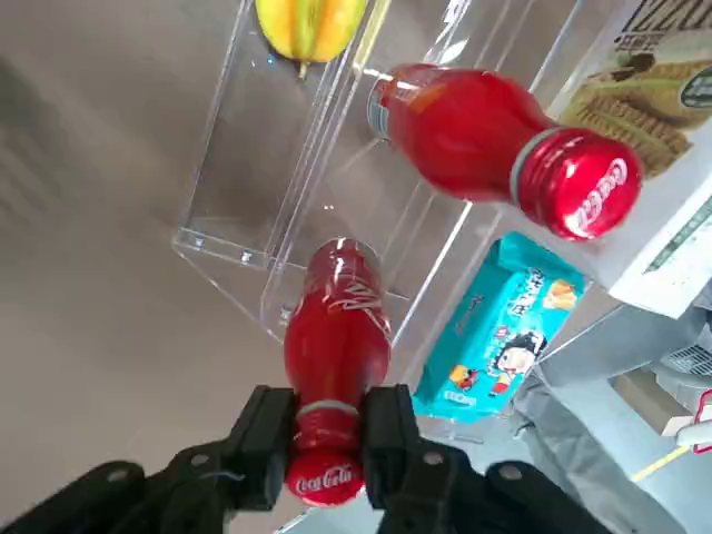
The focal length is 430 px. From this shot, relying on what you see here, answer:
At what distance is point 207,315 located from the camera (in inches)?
15.80

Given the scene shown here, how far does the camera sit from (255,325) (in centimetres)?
41.5

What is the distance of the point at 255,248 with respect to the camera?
0.38m

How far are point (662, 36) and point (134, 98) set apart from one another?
1.044 feet

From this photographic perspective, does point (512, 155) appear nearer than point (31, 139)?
Yes

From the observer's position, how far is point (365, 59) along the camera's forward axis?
326 millimetres

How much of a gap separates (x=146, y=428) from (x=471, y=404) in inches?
14.42

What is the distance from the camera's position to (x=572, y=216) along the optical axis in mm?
113

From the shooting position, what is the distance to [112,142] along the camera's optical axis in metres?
0.32

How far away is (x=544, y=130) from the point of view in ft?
0.43

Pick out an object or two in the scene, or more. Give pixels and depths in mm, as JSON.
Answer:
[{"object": "red drink bottle", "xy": [336, 325], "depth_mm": 160}]

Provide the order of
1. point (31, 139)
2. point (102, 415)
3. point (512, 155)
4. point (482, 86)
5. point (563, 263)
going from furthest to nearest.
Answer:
1. point (102, 415)
2. point (31, 139)
3. point (563, 263)
4. point (482, 86)
5. point (512, 155)

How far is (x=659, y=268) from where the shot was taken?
0.458 feet

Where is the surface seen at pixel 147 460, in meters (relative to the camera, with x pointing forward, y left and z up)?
(0.470, 0.234, -0.208)

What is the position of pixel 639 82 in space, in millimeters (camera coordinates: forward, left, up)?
(164, -108, 73)

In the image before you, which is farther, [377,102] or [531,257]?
[377,102]

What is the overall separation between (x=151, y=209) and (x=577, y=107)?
311 mm

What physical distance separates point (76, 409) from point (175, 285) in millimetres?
177
